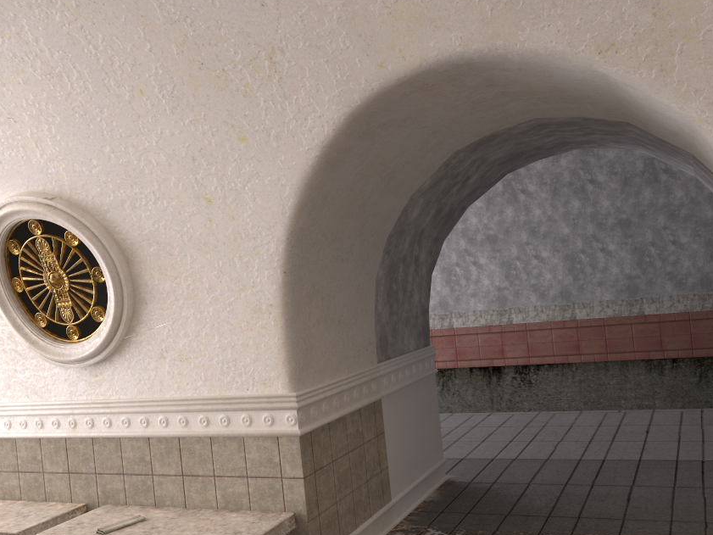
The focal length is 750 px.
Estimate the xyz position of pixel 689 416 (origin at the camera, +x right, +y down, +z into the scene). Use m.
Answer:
(3.74, 1.68, 8.44)

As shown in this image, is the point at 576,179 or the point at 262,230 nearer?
the point at 262,230

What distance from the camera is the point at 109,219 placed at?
15.5 ft

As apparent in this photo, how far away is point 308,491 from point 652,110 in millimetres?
2891

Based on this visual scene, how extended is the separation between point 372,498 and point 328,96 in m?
2.96

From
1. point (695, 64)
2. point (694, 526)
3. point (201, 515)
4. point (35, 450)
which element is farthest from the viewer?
point (35, 450)

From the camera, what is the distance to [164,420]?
492 centimetres

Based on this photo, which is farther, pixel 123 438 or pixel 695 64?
pixel 123 438

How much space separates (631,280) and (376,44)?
8885 mm

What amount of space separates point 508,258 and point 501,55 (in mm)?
8774

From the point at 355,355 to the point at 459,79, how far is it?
2.23 metres

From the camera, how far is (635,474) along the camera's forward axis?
639cm

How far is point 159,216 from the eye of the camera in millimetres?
4589

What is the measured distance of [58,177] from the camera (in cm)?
470

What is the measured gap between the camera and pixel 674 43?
10.5 ft

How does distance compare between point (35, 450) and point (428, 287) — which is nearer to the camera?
point (35, 450)

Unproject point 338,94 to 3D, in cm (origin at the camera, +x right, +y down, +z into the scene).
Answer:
(-9, -87, 381)

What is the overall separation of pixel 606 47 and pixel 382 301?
116 inches

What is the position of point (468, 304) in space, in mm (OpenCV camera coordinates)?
(1854, 620, 12465)

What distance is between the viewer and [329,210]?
4.56 meters

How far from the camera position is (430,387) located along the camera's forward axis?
669cm

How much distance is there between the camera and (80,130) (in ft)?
14.5

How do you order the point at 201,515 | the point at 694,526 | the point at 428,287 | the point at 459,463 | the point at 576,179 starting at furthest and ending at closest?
the point at 576,179 → the point at 459,463 → the point at 428,287 → the point at 694,526 → the point at 201,515
